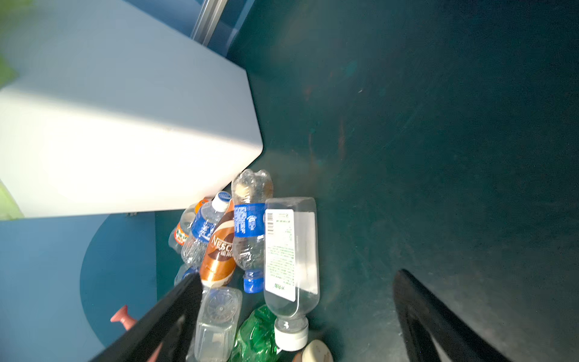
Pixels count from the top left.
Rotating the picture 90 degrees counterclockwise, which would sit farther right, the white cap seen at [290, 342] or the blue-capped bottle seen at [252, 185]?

the white cap

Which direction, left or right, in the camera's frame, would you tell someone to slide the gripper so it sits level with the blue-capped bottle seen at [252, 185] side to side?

left

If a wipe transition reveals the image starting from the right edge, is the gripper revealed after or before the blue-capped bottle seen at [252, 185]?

before

